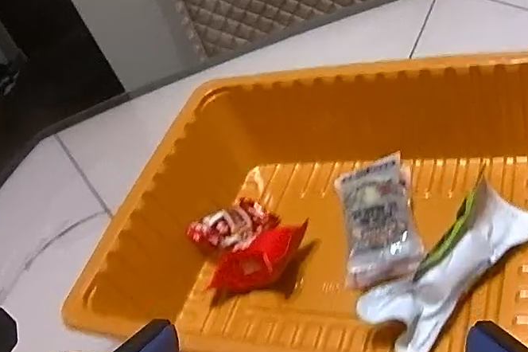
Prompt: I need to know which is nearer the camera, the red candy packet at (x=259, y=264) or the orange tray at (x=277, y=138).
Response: red candy packet

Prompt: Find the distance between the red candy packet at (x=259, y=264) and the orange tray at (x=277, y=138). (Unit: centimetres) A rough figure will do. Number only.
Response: 12

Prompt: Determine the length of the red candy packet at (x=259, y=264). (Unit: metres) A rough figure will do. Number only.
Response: 0.07

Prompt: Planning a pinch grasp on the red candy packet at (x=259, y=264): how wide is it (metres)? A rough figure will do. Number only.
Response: 0.03

